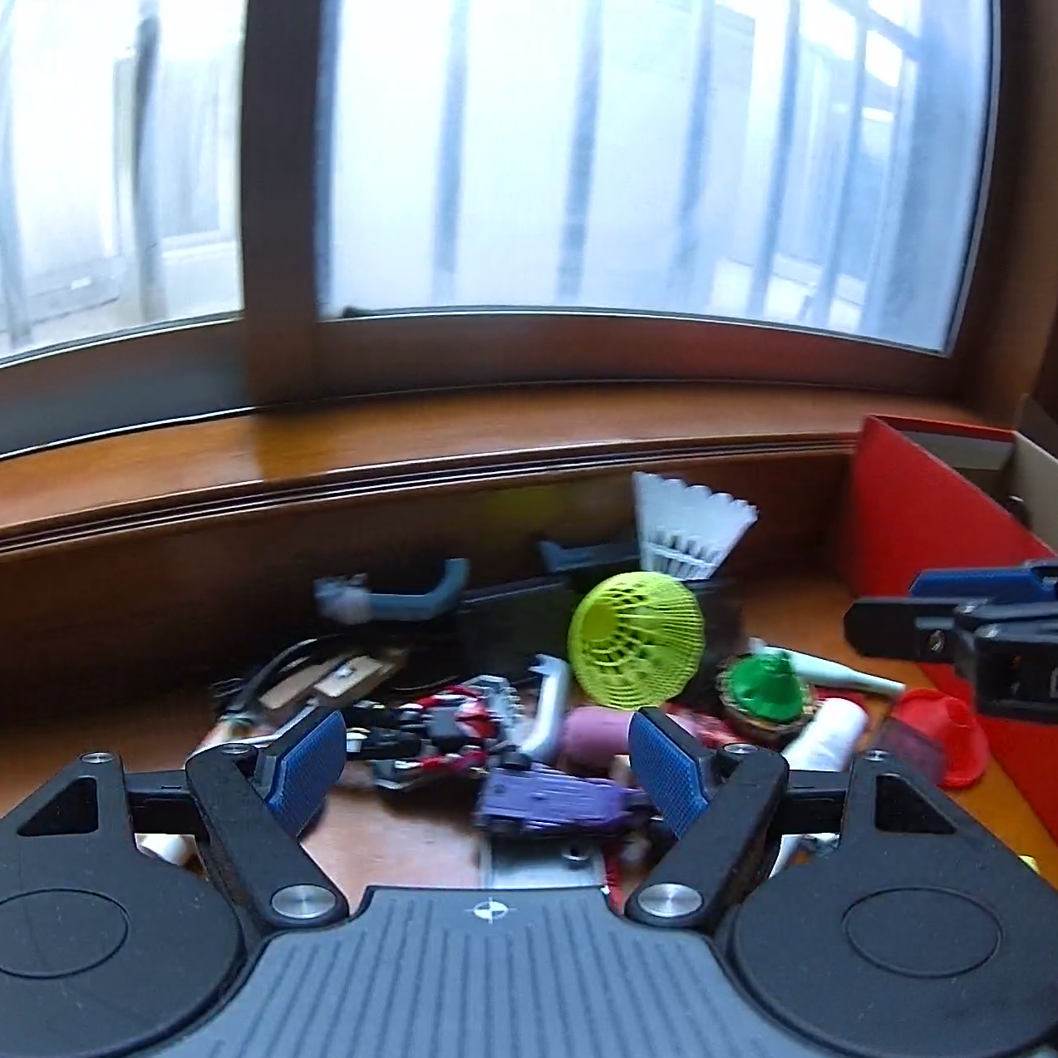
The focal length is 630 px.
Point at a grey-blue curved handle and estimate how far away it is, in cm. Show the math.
Position in the image: (415, 607)
Edge pixels: (317, 609), (466, 585)
Span in pixels = √((466 − 317)² + (609 − 585)²) = 151 px
True span ≈ 7.0 cm
Distance from the camera = focal length × true span / span in pixels = 630 × 7.0 / 151 = 29.2 cm
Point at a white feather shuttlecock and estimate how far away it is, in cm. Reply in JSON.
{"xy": [688, 532], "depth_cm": 29.4}
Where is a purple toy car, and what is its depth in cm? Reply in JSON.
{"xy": [549, 800], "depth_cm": 22.3}
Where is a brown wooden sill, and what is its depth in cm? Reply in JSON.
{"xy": [393, 466], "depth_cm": 28.3}
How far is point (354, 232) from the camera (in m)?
0.42
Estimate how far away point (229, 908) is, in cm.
5.5
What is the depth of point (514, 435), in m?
0.32
